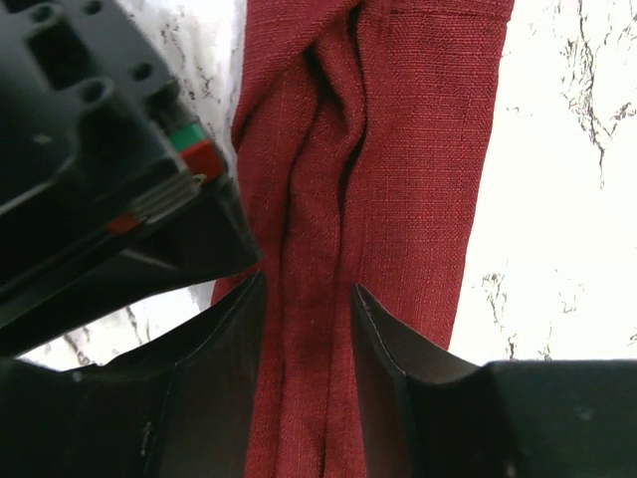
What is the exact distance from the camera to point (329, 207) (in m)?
0.141

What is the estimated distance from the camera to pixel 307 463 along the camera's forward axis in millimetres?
162

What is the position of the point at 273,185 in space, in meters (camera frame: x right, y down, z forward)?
(-0.017, -0.020, 0.136)

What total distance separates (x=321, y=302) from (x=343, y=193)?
0.044 metres

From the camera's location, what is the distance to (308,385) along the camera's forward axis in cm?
16.1

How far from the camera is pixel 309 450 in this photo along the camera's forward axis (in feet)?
0.527

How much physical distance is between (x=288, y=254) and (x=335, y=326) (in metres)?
0.036

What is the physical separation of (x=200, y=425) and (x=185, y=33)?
0.426ft

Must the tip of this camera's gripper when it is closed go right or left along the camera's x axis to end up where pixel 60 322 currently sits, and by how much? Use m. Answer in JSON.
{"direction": "left", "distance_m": 0.056}

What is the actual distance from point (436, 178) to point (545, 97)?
0.226 ft

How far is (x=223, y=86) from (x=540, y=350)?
7.69 inches

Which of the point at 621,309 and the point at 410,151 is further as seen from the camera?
the point at 621,309

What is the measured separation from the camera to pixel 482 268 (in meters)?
0.181

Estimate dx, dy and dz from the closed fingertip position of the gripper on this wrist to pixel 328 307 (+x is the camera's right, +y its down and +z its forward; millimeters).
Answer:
(9, 6, 6)

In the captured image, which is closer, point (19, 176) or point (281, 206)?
point (19, 176)

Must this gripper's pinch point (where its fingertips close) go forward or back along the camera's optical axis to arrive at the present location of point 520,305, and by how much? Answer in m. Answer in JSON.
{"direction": "forward", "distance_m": 0.040}

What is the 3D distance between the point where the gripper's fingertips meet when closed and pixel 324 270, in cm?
1.2

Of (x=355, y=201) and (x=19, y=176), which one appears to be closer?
(x=19, y=176)

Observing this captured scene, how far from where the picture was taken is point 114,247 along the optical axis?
0.208 feet

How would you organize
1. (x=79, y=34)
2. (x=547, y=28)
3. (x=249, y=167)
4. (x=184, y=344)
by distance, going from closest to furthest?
1. (x=79, y=34)
2. (x=184, y=344)
3. (x=249, y=167)
4. (x=547, y=28)

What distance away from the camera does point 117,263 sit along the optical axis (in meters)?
0.097

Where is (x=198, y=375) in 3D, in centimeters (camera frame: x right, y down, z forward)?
(-2.3, 2.4, 7.1)

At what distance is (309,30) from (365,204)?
60 millimetres

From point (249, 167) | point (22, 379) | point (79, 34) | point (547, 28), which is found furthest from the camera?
point (547, 28)

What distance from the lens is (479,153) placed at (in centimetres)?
14.4

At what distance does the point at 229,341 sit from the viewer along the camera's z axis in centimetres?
9.4

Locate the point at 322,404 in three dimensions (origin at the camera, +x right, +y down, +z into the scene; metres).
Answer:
(0.001, 0.067, 0.161)
